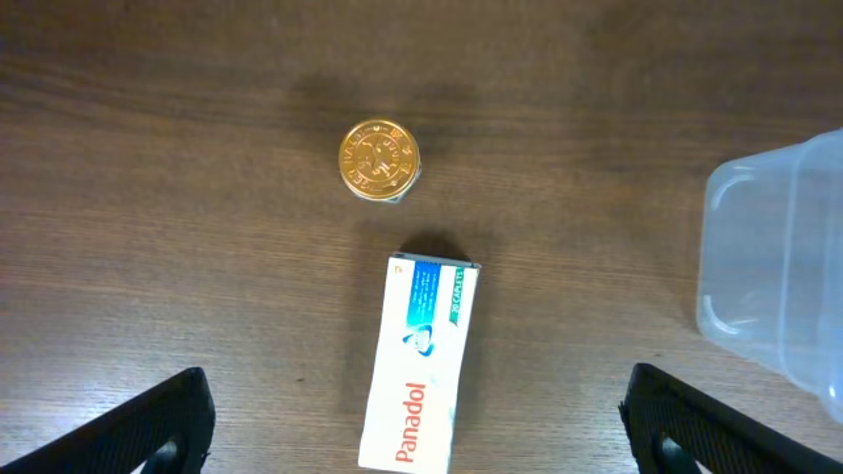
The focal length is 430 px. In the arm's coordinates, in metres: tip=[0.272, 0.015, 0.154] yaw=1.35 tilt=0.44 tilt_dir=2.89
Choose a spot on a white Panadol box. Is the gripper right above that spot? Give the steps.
White Panadol box: pixel (428, 295)
Spot straight below the gripper: (417, 298)
Gap right in the image ≈ 0.006 m
Gap up in the image ≈ 0.001 m
Image right, in the arm's axes = (cos(yaw), sin(yaw)) = (cos(1.35), sin(1.35)) = (0.219, 0.976)
Image up, in the arm's axes = (-sin(yaw), cos(yaw)) = (-0.976, 0.219)
Move = gap right × image right + gap up × image up = 0.006 × (0.219, 0.976) + 0.001 × (-0.976, 0.219) = (0.000, 0.006) m
New position = tip + move = (0.272, 0.015) + (0.000, 0.006) = (0.272, 0.021) m
Length of the move = √(0.000² + 0.006²) = 0.006 m
Lined up (within 0.02 m)? 0.006 < 0.02, so yes
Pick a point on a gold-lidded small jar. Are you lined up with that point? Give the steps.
Gold-lidded small jar: pixel (378, 149)
Spot straight below the gripper: (417, 298)
Gap right in the image ≈ -0.020 m
Gap up in the image ≈ 0.075 m
Image right, in the arm's axes = (cos(yaw), sin(yaw)) = (cos(1.35), sin(1.35)) = (0.219, 0.976)
Image up, in the arm's axes = (-sin(yaw), cos(yaw)) = (-0.976, 0.219)
Move = gap right × image right + gap up × image up = -0.020 × (0.219, 0.976) + 0.075 × (-0.976, 0.219) = (-0.078, -0.003) m
New position = tip + move = (0.272, 0.015) + (-0.078, -0.003) = (0.194, 0.012) m
Length of the move = √((-0.078)² + (-0.003)²) = 0.078 m
Lined up (within 0.02 m)? 0.078 ≥ 0.02, so no
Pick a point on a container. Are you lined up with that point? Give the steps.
Container: pixel (771, 262)
Spot straight below the gripper: (417, 298)
Gap right in the image ≈ 0.162 m
Gap up in the image ≈ 0.023 m
Image right, in the arm's axes = (cos(yaw), sin(yaw)) = (cos(1.35), sin(1.35)) = (0.219, 0.976)
Image up, in the arm's axes = (-sin(yaw), cos(yaw)) = (-0.976, 0.219)
Move = gap right × image right + gap up × image up = 0.162 × (0.219, 0.976) + 0.023 × (-0.976, 0.219) = (0.013, 0.163) m
New position = tip + move = (0.272, 0.015) + (0.013, 0.163) = (0.285, 0.178) m
Length of the move = √(0.013² + 0.163²) = 0.164 m
Lined up (within 0.02 m)? 0.164 ≥ 0.02, so no
